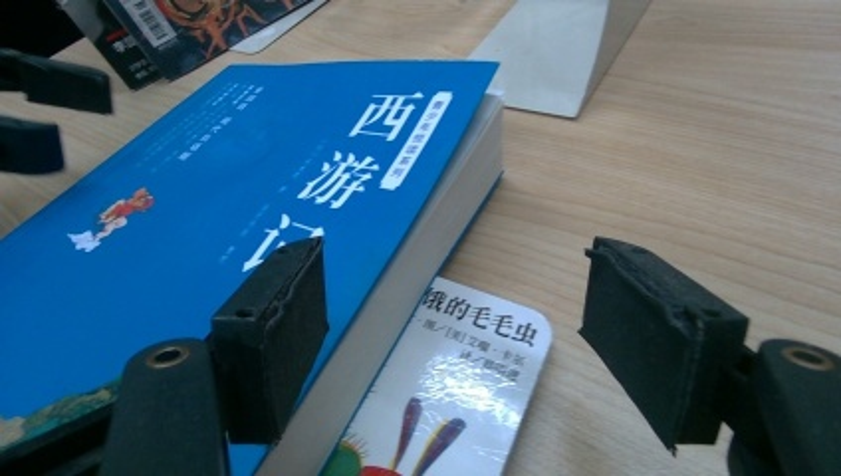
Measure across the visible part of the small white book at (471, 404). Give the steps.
Actual span ≈ 4.6 cm
Opposite edges: (382, 370), (521, 423)
Apparent span = √((521 − 382)² + (423 − 370)²) = 149 px
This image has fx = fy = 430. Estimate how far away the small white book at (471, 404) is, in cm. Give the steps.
Distance = focal length × actual span ÷ apparent span = 430 × 4.6 ÷ 149 = 13.3 cm
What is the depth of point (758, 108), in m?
0.195
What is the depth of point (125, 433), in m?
0.049
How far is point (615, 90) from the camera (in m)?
0.225
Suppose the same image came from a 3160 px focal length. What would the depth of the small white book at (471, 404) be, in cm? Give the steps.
Distance = focal length × actual span ÷ apparent span = 3160 × 4.6 ÷ 149 = 97.6 cm
